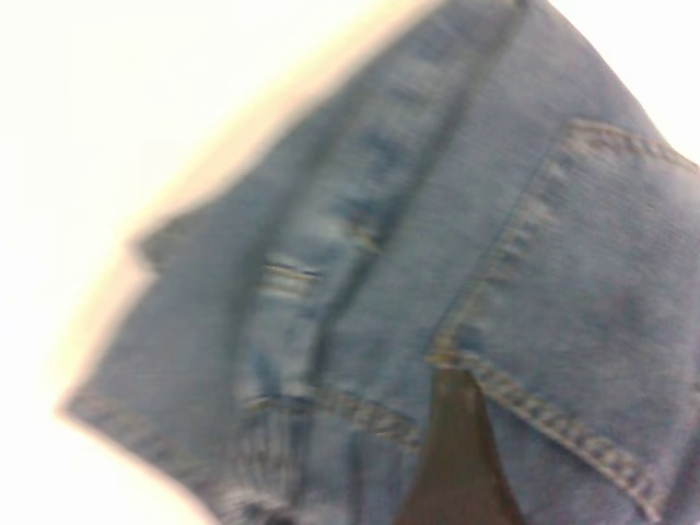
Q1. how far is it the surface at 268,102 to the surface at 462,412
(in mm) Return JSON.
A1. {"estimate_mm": 225}

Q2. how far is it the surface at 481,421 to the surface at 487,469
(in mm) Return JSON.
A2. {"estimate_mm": 11}

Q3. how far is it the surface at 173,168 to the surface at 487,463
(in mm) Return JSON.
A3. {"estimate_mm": 243}

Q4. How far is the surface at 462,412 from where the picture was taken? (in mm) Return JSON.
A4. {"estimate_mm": 107}

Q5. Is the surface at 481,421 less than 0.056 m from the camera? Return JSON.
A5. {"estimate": false}

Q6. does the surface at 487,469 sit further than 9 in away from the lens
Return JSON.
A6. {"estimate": false}

